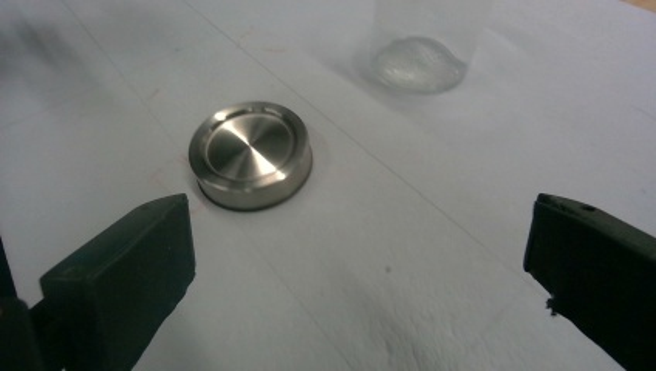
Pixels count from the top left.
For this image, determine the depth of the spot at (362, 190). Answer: Approximately 0.201 m.
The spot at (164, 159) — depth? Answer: 0.219 m from the camera.
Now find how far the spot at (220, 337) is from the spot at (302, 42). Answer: It comes to 0.237 m.
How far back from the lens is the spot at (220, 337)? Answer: Roughly 0.157 m from the viewpoint.
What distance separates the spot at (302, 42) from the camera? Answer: I'd estimate 0.290 m.
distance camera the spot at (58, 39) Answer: The spot at (58, 39) sits about 0.299 m away.
